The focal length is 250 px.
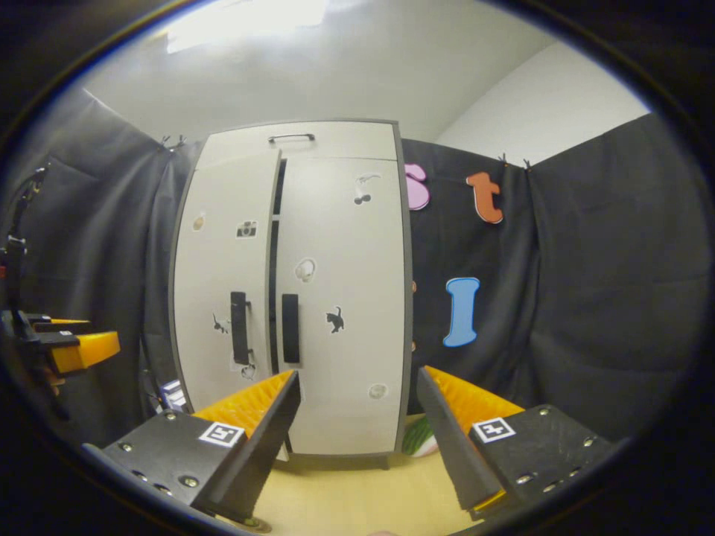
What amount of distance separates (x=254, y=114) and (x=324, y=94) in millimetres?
701

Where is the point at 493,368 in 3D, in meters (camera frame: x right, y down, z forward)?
(0.610, 0.503, 0.857)

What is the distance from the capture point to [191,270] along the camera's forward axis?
41.8 centimetres

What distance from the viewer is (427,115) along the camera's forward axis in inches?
72.28

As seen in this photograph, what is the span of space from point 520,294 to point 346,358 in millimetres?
871

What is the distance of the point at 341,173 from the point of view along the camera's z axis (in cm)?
49.5

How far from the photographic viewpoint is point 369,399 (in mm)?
427

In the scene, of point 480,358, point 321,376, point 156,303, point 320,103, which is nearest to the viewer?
point 321,376

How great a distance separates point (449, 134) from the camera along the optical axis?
188.1cm

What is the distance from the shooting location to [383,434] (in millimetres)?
418

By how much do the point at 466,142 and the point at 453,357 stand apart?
6.171 feet

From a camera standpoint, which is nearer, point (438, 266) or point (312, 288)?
point (312, 288)

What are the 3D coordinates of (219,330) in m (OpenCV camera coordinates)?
(-0.276, 0.139, 0.406)

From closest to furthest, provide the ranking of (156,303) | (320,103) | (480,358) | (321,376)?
(321,376) < (156,303) < (480,358) < (320,103)

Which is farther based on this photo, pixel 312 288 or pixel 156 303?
pixel 156 303

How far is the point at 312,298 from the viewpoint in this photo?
446 millimetres

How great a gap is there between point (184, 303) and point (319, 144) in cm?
52.0

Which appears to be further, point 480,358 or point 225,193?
point 480,358

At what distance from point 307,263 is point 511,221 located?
96.8 centimetres

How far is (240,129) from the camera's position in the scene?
19.37 inches

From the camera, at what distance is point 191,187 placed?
442mm

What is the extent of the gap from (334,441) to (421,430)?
0.328 meters

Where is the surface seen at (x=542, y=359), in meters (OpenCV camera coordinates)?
(0.856, 0.469, 0.780)
